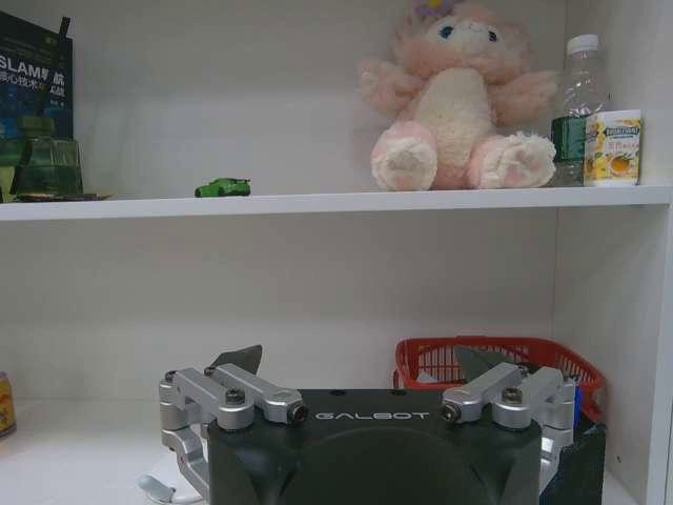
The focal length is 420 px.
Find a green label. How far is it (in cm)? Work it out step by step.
Location: (569, 130)
Edge pixels: (568, 117), (568, 161)
Span in pixels = 161 − 117 = 44 px
Physical span ≈ 5.2 cm
Distance = focal length × physical span ÷ span in pixels = 420 × 5.2 ÷ 44 = 49.6 cm
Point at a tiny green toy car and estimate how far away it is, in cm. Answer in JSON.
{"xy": [225, 186], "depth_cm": 48.9}
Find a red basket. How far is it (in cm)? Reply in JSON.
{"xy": [431, 357], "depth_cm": 66.6}
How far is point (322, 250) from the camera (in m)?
0.66
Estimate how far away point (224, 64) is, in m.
0.64
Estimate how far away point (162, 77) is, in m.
0.64
